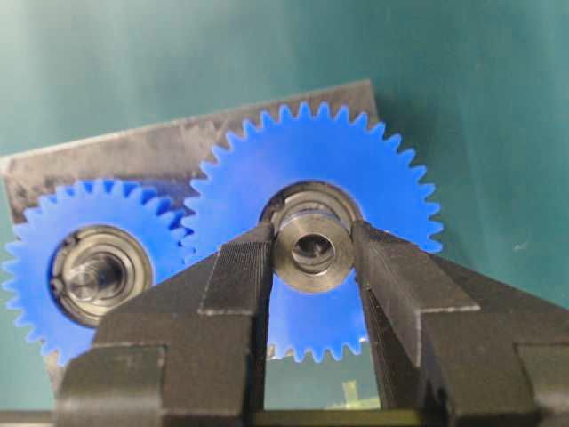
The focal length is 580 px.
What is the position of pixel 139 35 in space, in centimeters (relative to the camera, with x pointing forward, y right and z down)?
(24.4, -6.0, -7.9)

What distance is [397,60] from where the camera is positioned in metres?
0.241

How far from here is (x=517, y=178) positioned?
243 millimetres

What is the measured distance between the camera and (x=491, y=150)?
0.242m

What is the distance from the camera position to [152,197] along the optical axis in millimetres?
195

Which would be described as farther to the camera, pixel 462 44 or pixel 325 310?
pixel 462 44

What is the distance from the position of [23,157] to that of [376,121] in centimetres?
13.7

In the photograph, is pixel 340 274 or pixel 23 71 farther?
pixel 23 71

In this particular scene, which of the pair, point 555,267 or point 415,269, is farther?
point 555,267

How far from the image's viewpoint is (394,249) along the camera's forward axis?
132 mm

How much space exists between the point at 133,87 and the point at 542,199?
0.179m

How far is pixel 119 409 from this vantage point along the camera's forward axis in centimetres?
7.2

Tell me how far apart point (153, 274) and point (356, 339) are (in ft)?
0.225

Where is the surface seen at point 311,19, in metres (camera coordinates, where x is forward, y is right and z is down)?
(0.241, 0.013, -0.085)

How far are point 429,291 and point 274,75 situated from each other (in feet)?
0.532

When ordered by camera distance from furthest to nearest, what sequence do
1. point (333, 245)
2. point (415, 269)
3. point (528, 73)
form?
point (528, 73) > point (333, 245) > point (415, 269)

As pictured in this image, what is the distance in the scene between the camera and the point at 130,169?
22.3 cm

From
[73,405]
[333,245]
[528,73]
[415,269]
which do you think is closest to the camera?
[73,405]

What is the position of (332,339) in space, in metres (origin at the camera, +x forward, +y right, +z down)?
(0.186, 0.016, 0.038)

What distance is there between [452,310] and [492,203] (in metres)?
0.165

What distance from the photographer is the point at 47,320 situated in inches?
7.40

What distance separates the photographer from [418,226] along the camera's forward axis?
0.597 ft
